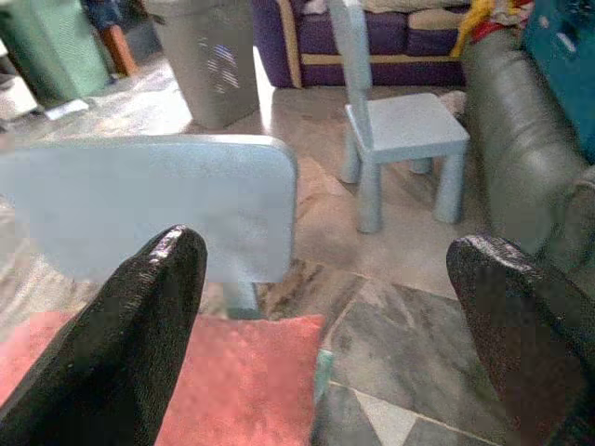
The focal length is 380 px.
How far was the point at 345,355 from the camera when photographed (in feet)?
3.01

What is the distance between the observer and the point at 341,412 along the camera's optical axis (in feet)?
2.72

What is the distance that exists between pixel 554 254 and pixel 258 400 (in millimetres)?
527

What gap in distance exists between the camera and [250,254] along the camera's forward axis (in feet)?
1.51

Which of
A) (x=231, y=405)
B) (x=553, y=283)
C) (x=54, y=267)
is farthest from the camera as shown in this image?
(x=54, y=267)

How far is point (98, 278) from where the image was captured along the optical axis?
520mm

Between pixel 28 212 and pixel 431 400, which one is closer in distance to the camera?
pixel 28 212

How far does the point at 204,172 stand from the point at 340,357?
0.67 m

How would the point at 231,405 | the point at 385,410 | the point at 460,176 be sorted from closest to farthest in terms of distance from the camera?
the point at 231,405, the point at 385,410, the point at 460,176

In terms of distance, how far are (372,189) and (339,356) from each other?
0.47m

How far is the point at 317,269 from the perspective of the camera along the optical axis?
1117 millimetres

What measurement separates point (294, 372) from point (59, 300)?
1031 millimetres

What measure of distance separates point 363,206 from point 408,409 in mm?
562

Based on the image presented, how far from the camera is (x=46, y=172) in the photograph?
1.412 feet

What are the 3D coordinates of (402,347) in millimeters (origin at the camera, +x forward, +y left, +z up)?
(917, -256, -304)

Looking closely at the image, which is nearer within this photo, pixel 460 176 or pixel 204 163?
pixel 204 163

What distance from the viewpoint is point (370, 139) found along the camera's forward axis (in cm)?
100.8

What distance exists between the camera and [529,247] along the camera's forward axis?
663 mm

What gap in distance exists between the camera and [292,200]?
41.4 centimetres

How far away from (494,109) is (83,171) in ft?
3.01

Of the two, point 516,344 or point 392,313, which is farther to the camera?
point 392,313

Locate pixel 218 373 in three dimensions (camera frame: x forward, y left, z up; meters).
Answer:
(0.414, 0.084, -0.166)

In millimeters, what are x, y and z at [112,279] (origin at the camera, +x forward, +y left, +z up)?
(74, 36, -11)
